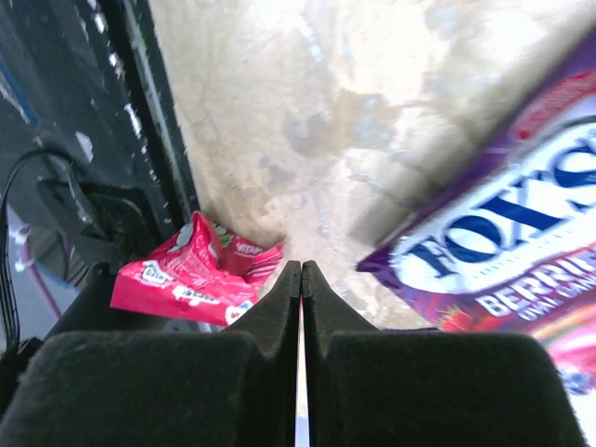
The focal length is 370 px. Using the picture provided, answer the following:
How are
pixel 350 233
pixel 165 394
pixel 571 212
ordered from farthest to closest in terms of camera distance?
pixel 350 233 → pixel 571 212 → pixel 165 394

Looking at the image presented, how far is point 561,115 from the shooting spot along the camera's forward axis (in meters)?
0.103

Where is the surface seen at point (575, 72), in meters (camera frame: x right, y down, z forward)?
(0.076, -0.044, 0.101)

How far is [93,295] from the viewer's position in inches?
9.26

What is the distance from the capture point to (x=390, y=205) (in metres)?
0.172

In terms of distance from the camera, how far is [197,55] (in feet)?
0.468

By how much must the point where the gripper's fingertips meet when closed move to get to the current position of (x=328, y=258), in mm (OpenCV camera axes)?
(15, 2, 62)

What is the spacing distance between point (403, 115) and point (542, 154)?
50 mm

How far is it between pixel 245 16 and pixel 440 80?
0.072 metres

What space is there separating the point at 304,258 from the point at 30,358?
0.517 feet

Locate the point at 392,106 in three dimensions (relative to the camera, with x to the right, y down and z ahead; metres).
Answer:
(0.033, -0.046, 0.137)

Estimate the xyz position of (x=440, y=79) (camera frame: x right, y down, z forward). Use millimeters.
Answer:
(47, -51, 125)

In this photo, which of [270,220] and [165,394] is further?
[270,220]

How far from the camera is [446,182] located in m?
0.154

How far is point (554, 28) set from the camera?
106mm

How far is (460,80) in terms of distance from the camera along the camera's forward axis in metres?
0.124

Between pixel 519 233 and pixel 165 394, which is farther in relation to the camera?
pixel 519 233

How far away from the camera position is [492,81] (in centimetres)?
12.1

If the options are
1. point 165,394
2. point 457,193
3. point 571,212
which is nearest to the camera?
point 165,394

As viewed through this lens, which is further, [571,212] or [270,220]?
[270,220]

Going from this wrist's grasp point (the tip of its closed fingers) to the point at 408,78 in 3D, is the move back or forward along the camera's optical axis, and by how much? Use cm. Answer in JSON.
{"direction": "back", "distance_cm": 2.1}

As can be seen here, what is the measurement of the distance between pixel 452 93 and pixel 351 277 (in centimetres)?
12.1

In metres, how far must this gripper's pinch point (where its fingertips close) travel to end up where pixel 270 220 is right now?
0.058

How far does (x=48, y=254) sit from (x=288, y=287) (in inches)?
10.92

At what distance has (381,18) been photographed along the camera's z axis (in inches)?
4.60

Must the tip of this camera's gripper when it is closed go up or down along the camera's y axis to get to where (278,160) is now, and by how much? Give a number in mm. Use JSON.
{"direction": "up", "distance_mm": 47}
